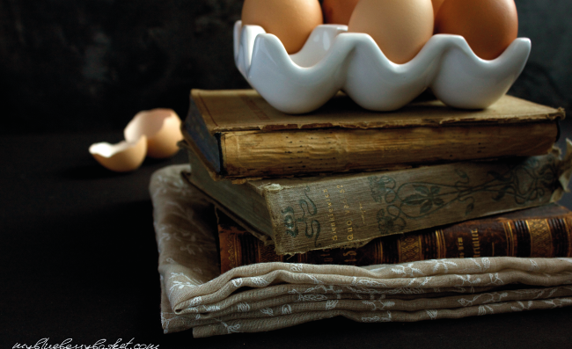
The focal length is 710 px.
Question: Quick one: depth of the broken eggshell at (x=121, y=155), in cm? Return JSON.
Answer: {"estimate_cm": 52.1}

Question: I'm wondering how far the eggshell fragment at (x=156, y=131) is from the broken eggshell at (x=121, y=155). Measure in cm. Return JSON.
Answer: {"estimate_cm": 7.4}

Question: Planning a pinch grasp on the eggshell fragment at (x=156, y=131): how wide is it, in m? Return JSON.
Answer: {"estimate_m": 0.039}

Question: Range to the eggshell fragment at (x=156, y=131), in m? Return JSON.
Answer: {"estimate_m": 0.591}

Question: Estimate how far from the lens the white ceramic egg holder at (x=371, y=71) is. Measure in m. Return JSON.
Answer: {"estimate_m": 0.354}

